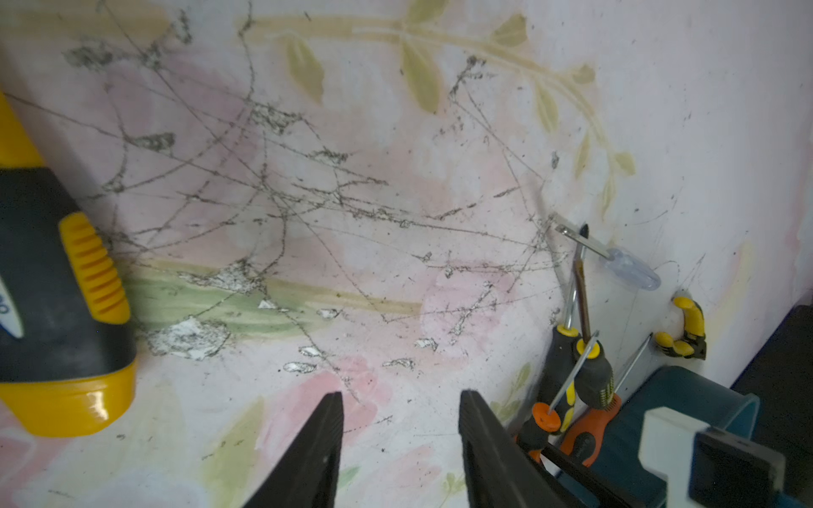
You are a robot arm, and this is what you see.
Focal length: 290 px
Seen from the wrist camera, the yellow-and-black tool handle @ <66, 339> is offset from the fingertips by 4.0 inches to the left.
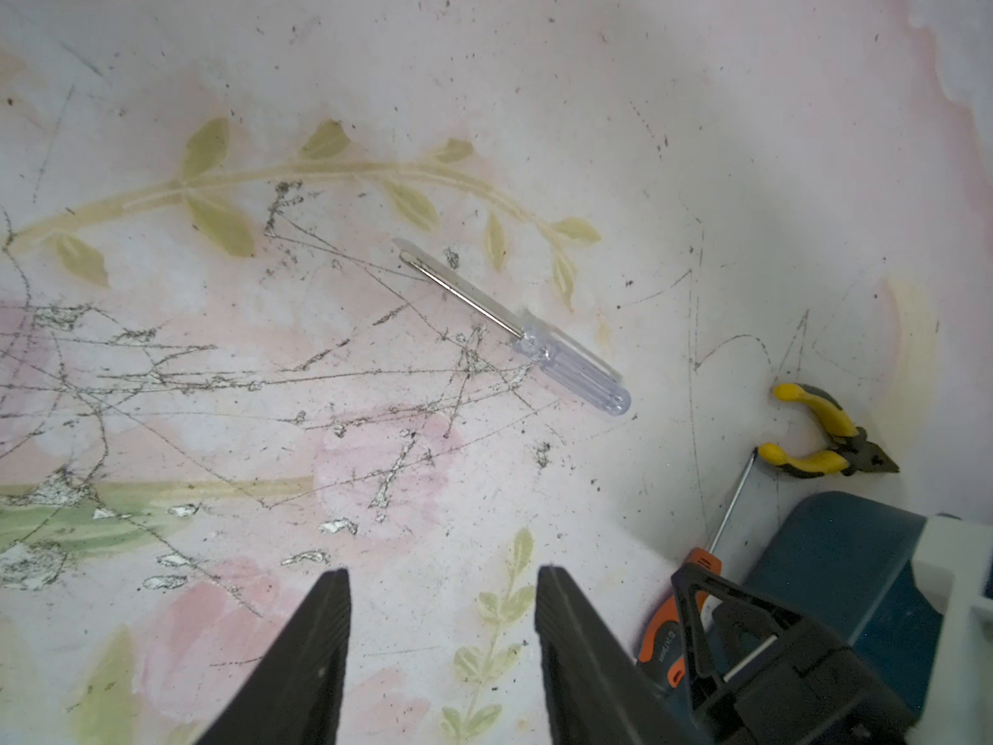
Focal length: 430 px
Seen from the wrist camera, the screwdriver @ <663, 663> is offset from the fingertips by 5.1 inches to the right.
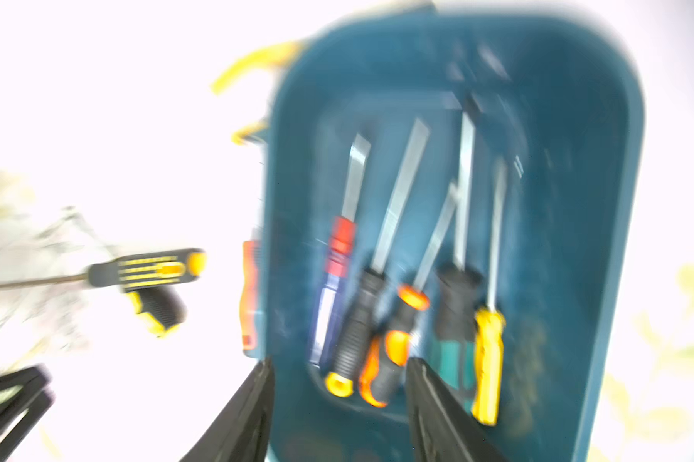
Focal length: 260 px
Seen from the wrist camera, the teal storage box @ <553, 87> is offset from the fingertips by 4.4 inches to the right.
